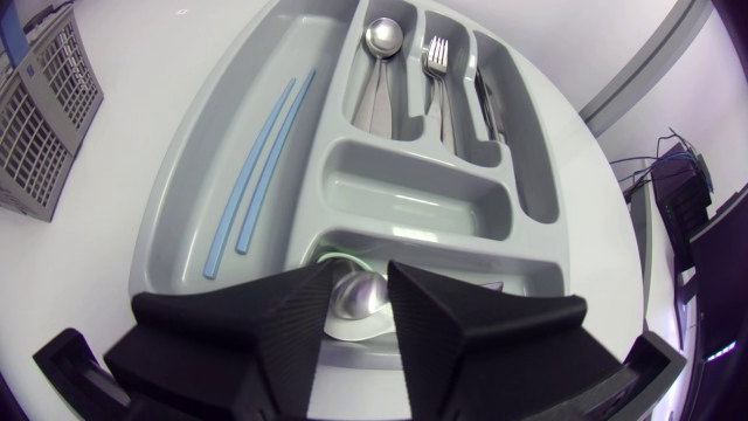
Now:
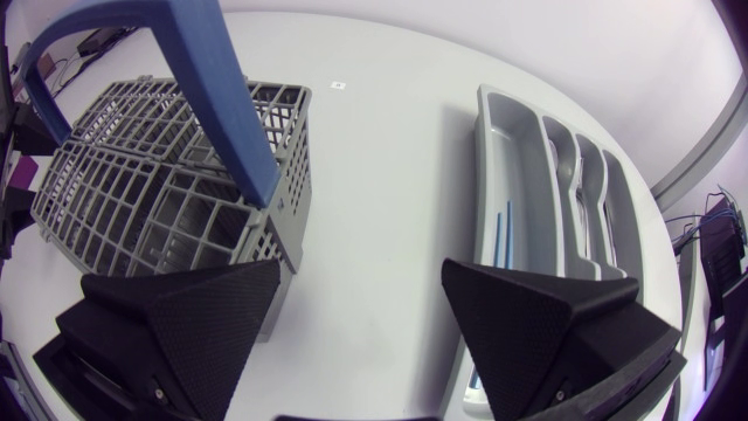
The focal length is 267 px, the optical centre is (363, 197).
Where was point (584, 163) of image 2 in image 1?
[449, 44]
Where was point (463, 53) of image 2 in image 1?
out of view
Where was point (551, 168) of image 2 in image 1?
[354, 27]
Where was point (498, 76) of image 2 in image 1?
out of view
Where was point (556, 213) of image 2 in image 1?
[343, 53]
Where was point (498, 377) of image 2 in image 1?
on the gripper
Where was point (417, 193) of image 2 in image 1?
[202, 72]
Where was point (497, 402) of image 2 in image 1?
on the gripper
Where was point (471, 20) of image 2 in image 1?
out of view
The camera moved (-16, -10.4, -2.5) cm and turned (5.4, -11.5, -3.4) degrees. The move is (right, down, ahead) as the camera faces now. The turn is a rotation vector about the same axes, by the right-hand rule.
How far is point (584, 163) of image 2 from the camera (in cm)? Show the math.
Match in image 1: (449, 44)
Lens distortion: too large to triangulate
Depth ≈ 29.6 cm
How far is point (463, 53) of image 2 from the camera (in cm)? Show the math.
Match in image 1: out of view, so can't triangulate
Depth ≈ 44.9 cm
